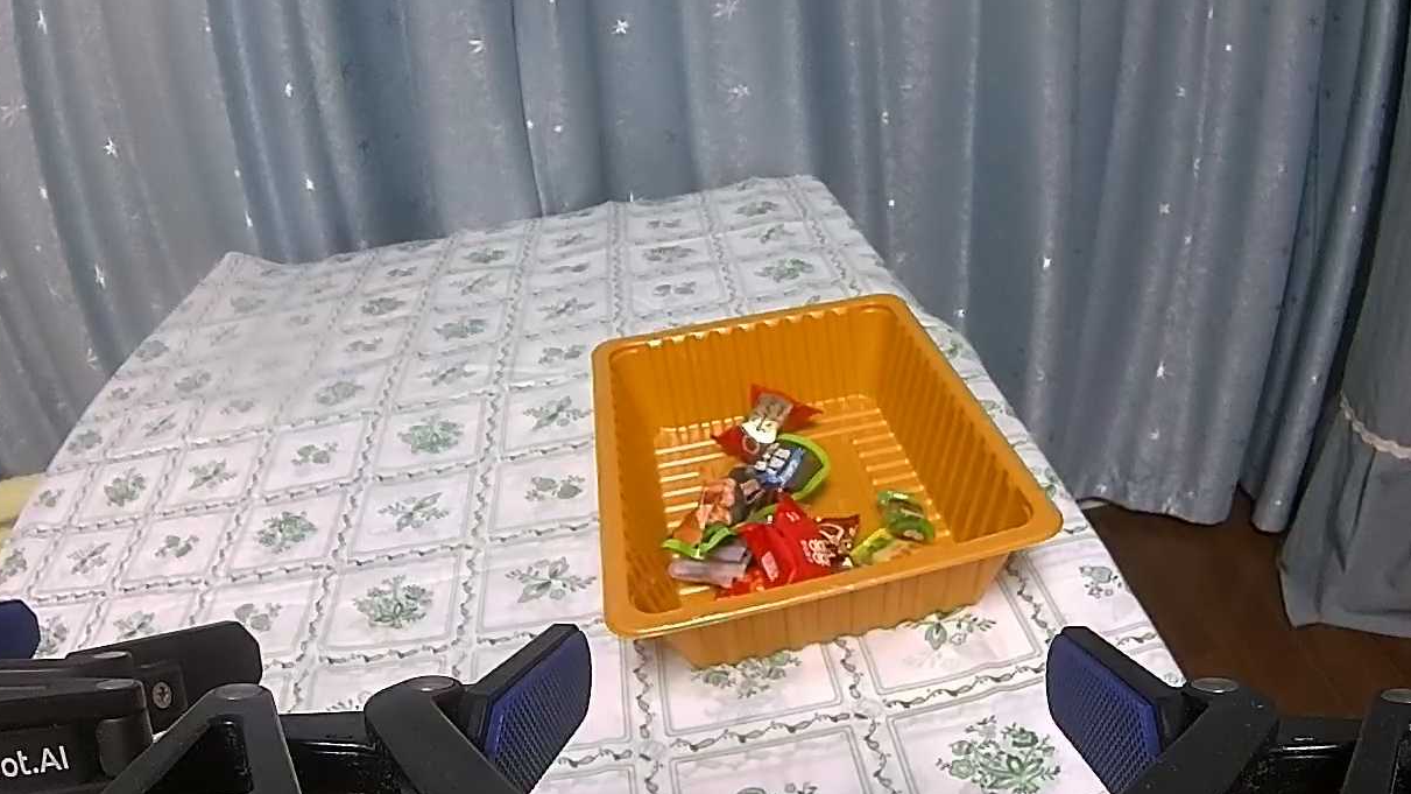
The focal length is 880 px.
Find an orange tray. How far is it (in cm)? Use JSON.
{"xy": [902, 420], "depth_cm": 56.8}
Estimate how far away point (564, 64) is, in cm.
92.2
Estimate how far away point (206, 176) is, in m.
0.871
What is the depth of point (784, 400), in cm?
56.2
